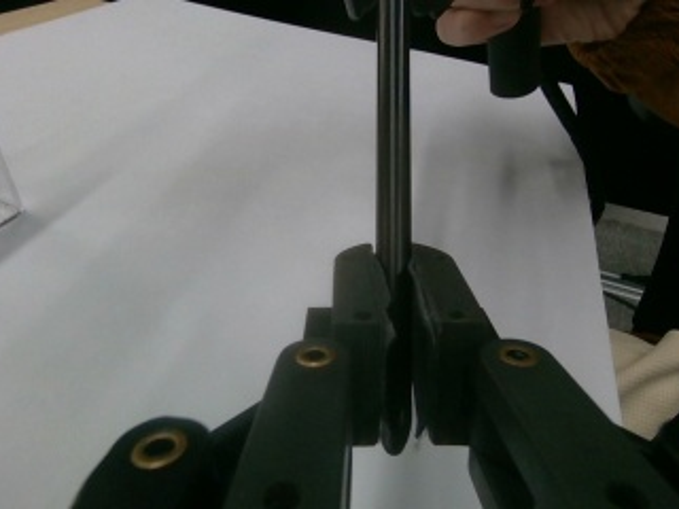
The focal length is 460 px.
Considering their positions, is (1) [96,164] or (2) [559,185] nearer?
(1) [96,164]

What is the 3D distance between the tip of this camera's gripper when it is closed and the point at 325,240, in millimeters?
134

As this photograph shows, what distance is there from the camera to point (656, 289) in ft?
1.383

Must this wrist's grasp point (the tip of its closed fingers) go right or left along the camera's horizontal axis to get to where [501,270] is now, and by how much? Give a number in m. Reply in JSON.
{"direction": "right", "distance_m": 0.075}

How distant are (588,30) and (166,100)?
0.916ft

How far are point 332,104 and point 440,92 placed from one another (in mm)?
111

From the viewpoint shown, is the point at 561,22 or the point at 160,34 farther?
the point at 160,34

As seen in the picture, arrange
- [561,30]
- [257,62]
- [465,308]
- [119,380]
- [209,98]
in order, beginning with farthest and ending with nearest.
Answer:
[257,62]
[209,98]
[561,30]
[119,380]
[465,308]

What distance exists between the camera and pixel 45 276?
0.670 ft

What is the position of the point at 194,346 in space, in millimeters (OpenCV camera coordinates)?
(-58, 37, 186)

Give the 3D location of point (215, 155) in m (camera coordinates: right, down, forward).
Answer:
(-0.079, -0.063, 0.295)

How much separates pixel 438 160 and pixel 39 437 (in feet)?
0.889

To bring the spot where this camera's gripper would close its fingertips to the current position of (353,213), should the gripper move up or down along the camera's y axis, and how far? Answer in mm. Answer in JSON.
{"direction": "up", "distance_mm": 31}

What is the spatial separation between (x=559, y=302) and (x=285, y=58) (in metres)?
0.337

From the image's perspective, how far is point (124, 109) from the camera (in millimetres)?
326

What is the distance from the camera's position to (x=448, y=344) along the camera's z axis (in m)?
0.076

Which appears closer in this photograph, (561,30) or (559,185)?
(561,30)

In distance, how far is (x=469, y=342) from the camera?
77 millimetres

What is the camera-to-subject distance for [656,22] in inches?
9.59

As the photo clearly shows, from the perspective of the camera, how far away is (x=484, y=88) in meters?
0.434

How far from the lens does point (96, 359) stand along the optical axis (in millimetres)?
176

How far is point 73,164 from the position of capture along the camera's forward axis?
0.270 m

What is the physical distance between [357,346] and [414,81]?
0.395 m

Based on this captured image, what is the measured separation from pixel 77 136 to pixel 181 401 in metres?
0.209

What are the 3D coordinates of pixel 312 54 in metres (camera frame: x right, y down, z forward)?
(-0.026, -0.197, 0.451)

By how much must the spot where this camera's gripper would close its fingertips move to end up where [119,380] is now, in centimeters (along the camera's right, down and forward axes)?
(-9.3, 3.9, 5.7)

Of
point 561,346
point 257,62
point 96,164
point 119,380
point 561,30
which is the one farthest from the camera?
point 257,62
